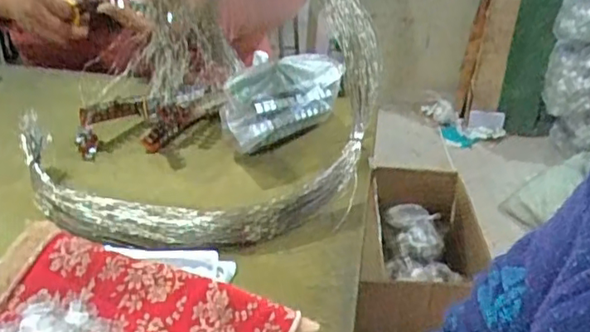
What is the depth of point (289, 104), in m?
0.618
